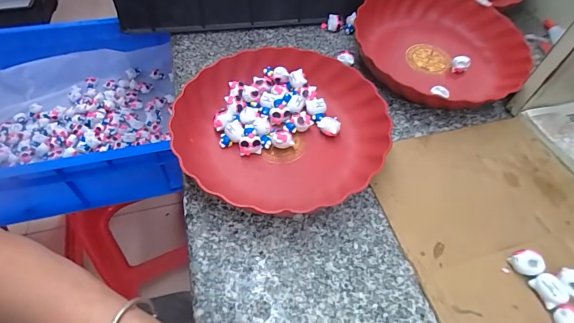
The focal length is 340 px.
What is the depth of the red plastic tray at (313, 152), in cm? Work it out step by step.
Endpoints: (169, 130), (392, 130)
Actual size ≈ 26.5 cm
Size in pixels = 392 − 169 = 223 px
Depth = focal length × actual size / size in pixels = 340 × 26.5 / 223 = 40.4 cm
